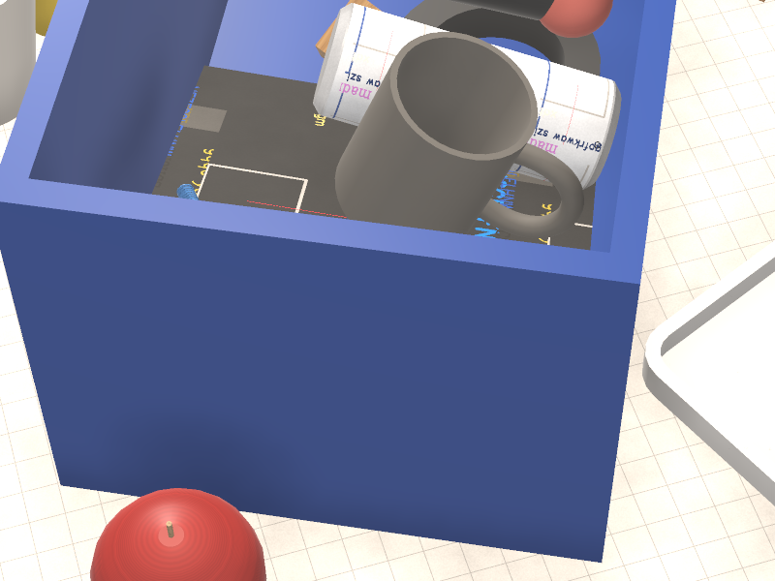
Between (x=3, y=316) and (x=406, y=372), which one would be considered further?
(x=3, y=316)

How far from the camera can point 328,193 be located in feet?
3.264

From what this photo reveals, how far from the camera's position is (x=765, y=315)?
1.099m

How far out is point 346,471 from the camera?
3.259 ft

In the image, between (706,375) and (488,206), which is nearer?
(488,206)

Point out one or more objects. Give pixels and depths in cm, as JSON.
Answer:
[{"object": "mug", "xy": [462, 117], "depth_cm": 96.9}]

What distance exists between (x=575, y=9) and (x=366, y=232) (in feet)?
1.088

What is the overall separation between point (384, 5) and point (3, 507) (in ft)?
1.211

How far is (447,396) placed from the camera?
0.930 meters

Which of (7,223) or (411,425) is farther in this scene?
(411,425)

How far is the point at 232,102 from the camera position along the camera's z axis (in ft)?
3.455

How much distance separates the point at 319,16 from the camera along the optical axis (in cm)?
122.3

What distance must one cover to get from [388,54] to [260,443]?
0.604 feet

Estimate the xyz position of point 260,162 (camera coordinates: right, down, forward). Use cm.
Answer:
(-5.9, -5.9, 101.0)

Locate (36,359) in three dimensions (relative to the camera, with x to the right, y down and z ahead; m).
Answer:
(-0.154, 0.030, 0.962)

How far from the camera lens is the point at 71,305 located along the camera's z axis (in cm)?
92.2

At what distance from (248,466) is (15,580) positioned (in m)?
0.123

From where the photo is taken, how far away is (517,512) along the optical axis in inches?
39.27
